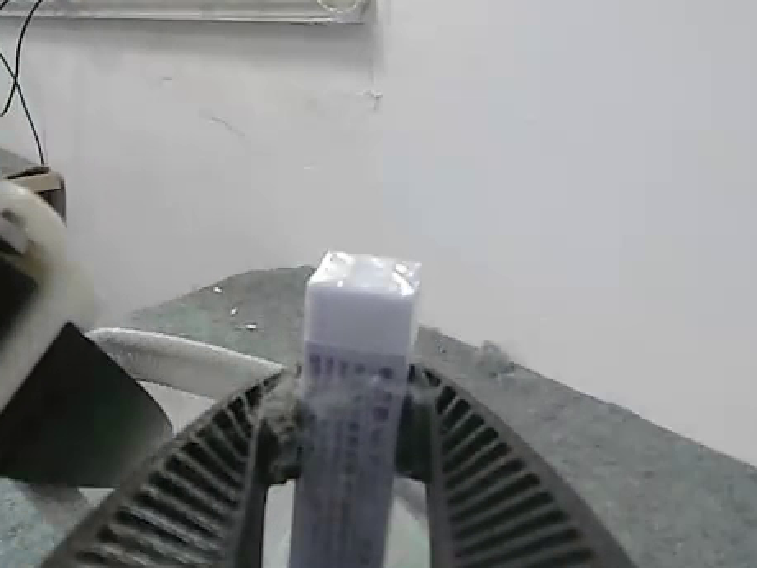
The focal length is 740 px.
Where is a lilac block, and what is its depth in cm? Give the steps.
Position in the image: (360, 316)
Edges: (300, 425), (397, 436)
Apparent span = sqrt((397 - 300)^2 + (436 - 425)^2) = 98 px
Actual span: about 1.5 cm
Depth = focal length * actual span / apparent span = 740 * 1.5 / 98 = 11.3 cm
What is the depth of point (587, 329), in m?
0.482
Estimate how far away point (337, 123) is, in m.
0.594
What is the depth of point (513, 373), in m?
0.490
